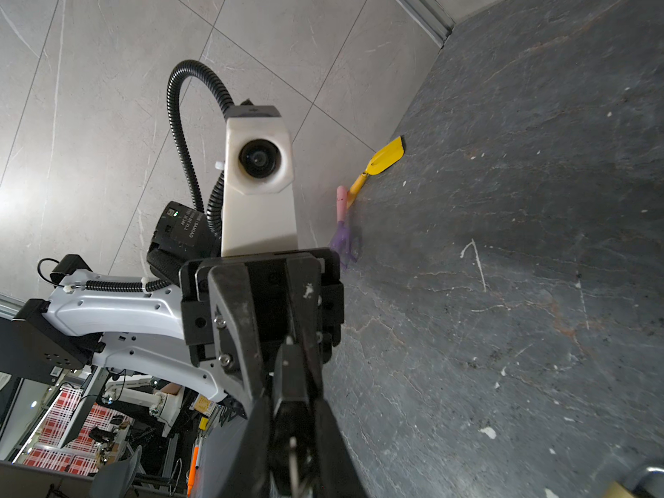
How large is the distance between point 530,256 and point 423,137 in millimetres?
319

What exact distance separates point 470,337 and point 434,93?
0.47 meters

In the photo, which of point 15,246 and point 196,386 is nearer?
point 196,386

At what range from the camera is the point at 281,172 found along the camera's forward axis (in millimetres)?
175

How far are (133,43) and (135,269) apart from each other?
46.1 cm

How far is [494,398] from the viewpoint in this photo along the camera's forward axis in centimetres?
28.6

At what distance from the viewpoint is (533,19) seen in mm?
460

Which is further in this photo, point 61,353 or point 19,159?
point 19,159

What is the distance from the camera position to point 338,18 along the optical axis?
2.100 feet

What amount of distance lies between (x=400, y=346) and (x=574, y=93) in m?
0.33

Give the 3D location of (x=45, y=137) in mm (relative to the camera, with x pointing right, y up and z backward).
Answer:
(-594, 218, -511)

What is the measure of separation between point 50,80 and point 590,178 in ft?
2.80

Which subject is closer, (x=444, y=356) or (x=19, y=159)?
(x=444, y=356)

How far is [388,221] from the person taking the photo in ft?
1.76

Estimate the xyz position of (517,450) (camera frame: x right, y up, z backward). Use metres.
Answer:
(0.148, -0.154, -0.257)

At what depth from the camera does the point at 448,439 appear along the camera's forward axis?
11.81 inches

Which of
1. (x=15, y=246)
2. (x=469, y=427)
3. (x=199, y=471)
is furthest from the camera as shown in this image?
(x=199, y=471)

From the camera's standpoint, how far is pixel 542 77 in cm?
40.2

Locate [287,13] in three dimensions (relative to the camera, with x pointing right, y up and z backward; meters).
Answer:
(-0.101, 0.472, -0.603)

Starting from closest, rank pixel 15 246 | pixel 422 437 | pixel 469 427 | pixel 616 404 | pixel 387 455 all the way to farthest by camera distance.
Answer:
1. pixel 616 404
2. pixel 469 427
3. pixel 422 437
4. pixel 387 455
5. pixel 15 246

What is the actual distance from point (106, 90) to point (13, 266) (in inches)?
17.08

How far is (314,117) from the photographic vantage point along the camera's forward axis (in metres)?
0.68

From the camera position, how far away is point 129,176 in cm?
58.5
